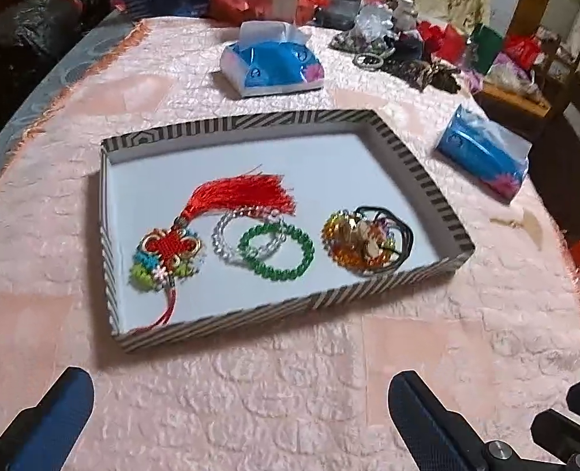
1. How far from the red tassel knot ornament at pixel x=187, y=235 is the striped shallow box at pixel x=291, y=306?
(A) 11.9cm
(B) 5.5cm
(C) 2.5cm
A
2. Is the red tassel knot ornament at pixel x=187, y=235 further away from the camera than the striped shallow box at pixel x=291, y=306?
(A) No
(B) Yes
B
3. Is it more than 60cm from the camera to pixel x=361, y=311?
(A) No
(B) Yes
A
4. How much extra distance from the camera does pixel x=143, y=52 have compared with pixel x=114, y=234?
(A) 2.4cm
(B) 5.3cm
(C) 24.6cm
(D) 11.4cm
C
